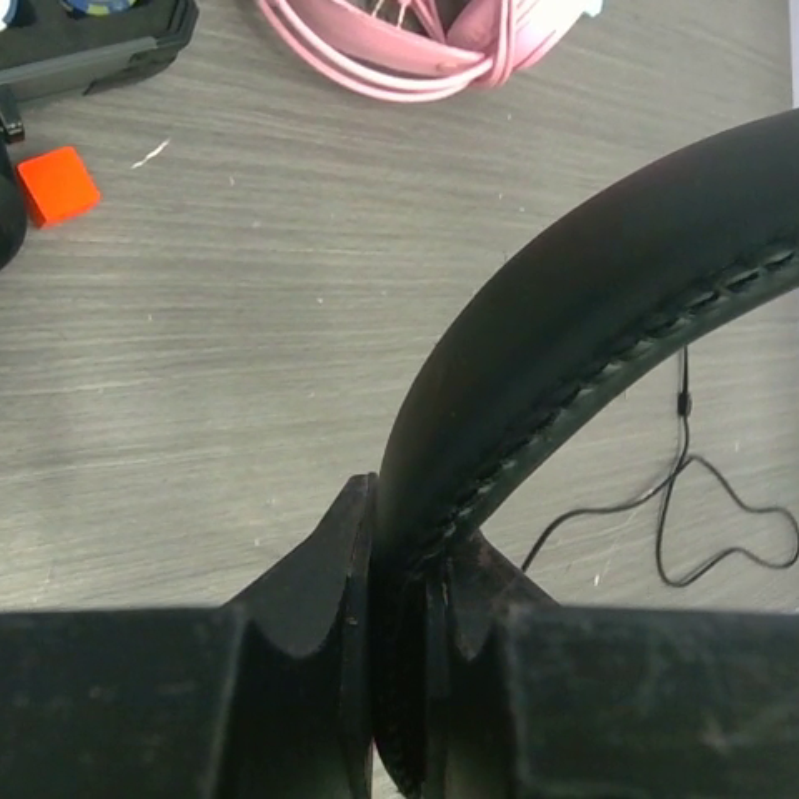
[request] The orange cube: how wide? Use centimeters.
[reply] 2.8 centimeters
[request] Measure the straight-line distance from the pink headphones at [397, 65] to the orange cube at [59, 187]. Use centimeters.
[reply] 19.5 centimeters
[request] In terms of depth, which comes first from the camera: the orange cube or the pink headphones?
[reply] The orange cube
